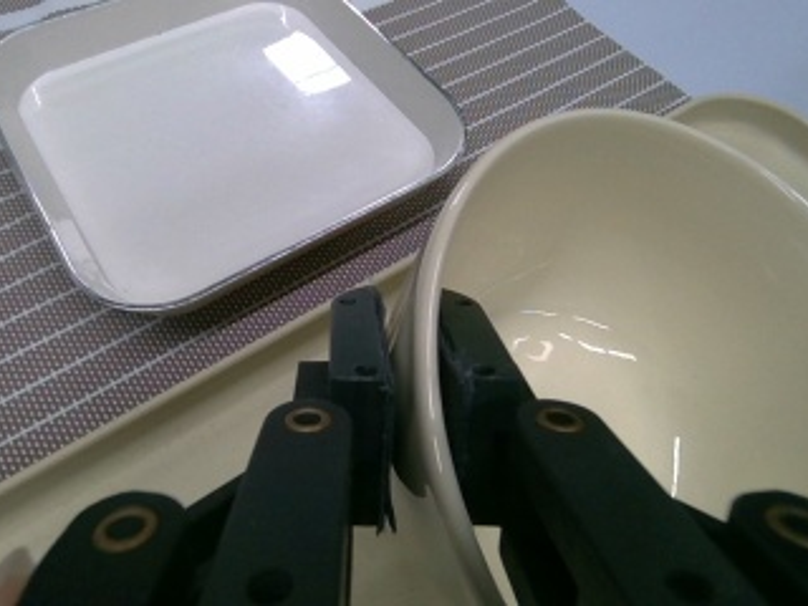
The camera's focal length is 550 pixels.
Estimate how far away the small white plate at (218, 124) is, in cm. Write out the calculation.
Real size: about 15.3 cm
Edges: (36, 206), (374, 30)
Size in pixels = sqrt((374 - 36)^2 + (206 - 30)^2) = 381 px
Distance = focal length * real size / size in pixels = 550 * 15.3 / 381 = 22.1 cm
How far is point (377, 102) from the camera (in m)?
0.230
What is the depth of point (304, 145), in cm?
21.9
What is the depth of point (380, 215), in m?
0.204
